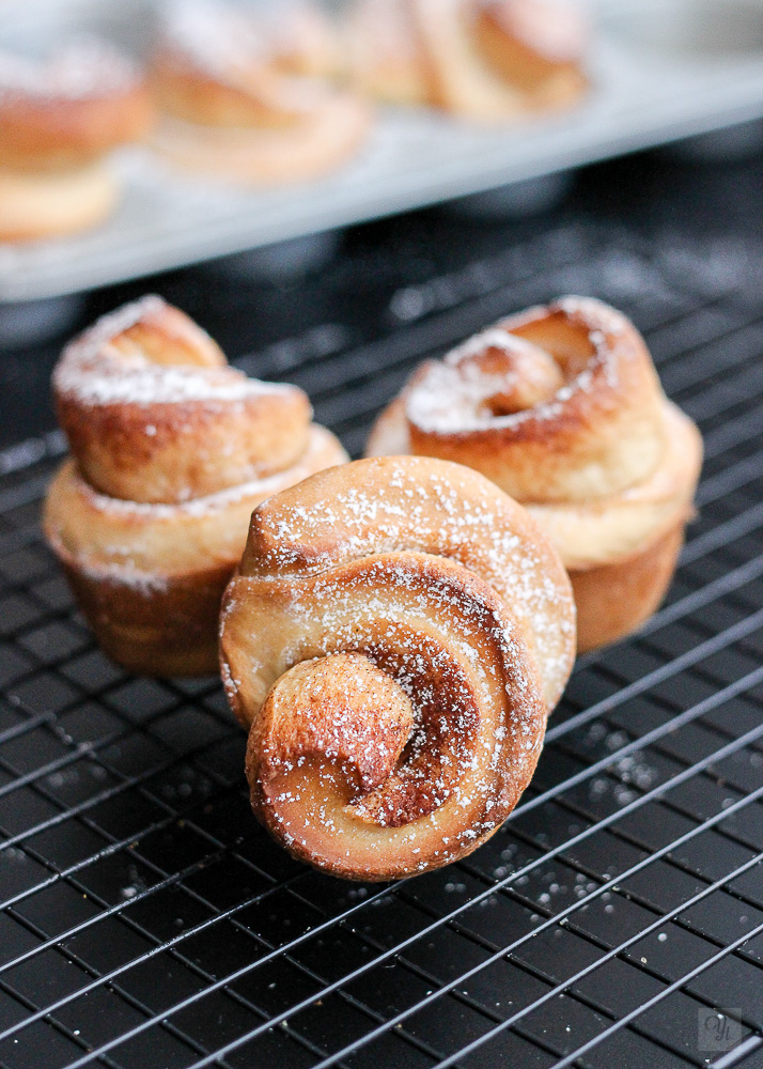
Q: Figure out whether point (594,346) or the cinnamon roll at pixel (393,663) is nearer the camera.
A: Comparing the cinnamon roll at pixel (393,663) with point (594,346), the nearer to the camera is the cinnamon roll at pixel (393,663).
Q: Tell me the distance between the camera and point (1,708). Use centimetres.
A: The picture puts point (1,708) at a depth of 45.7cm.
Q: Along the viewing direction, how far away is point (82,775) in centimetres?
A: The z-distance from the camera to point (82,775) is 43.7cm.
Q: Point (175,840) — depth in centimetres?
A: The depth of point (175,840) is 41.6cm.
